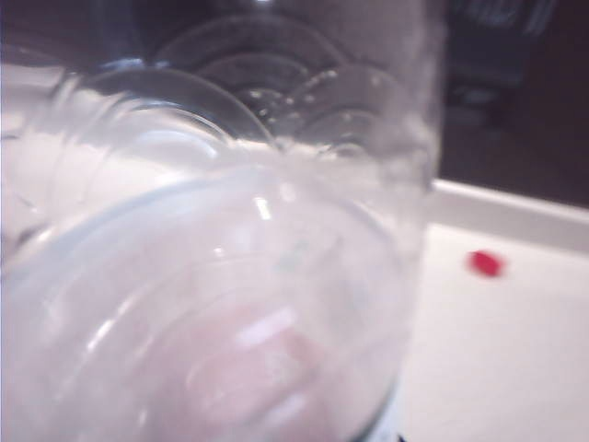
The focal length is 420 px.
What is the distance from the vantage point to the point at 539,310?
0.385m

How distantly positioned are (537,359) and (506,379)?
0.045 metres

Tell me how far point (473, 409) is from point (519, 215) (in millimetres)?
304

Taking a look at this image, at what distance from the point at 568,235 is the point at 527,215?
0.057m

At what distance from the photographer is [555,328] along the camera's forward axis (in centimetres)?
36.3

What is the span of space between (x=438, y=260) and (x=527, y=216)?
0.477 feet

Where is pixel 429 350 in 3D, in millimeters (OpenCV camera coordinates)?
(95, 96, 308)

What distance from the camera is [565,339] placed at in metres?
0.352

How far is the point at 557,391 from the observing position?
29.2 centimetres

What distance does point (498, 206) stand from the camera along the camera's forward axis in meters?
0.496

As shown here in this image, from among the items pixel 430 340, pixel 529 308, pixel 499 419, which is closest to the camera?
pixel 499 419

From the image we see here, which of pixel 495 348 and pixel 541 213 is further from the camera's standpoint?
pixel 541 213

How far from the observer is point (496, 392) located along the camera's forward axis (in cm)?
28.2

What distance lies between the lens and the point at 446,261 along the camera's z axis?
17.34 inches

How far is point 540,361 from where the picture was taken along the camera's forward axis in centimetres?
31.9

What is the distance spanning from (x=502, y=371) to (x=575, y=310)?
5.86 inches

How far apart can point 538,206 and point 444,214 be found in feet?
0.353

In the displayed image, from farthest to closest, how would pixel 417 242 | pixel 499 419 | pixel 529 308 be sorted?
pixel 417 242, pixel 529 308, pixel 499 419

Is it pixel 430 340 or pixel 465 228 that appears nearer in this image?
pixel 430 340

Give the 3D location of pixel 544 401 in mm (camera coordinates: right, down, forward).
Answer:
(164, 122, 281)

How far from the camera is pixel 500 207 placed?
0.496m

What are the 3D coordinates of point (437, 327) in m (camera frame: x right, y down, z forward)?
(0.110, 0.086, 0.335)
